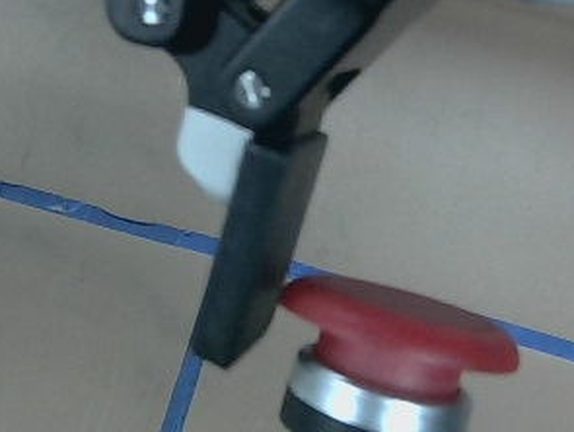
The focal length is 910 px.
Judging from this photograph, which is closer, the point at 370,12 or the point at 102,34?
the point at 370,12

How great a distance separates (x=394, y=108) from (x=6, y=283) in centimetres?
22.9

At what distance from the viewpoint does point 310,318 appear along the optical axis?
0.490 ft

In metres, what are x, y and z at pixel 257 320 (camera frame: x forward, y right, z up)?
(0.153, -0.005, -0.018)

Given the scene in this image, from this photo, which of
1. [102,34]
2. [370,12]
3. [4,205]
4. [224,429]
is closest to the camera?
[370,12]

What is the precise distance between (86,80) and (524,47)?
0.250 meters

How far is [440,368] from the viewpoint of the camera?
0.470 feet

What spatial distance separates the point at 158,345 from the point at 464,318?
31.8cm

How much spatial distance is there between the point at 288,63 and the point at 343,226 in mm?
353

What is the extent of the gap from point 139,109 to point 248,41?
373 mm

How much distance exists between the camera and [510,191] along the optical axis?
0.496 meters

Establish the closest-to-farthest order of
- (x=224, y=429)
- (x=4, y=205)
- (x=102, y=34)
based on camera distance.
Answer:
(x=224, y=429), (x=4, y=205), (x=102, y=34)

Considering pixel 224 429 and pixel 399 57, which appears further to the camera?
pixel 399 57

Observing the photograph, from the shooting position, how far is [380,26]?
5.08 inches

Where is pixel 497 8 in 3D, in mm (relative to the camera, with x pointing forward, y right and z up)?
(537, 123, 121)

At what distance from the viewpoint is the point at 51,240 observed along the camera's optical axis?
1.541 feet

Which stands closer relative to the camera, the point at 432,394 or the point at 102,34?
the point at 432,394

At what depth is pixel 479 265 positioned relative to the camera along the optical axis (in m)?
0.480

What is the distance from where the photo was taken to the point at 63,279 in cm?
46.3

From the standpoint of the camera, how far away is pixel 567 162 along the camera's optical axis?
1.657 feet

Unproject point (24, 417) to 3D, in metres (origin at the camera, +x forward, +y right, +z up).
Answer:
(0.437, -0.127, -0.098)

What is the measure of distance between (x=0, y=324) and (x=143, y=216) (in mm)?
90

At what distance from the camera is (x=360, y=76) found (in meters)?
0.515
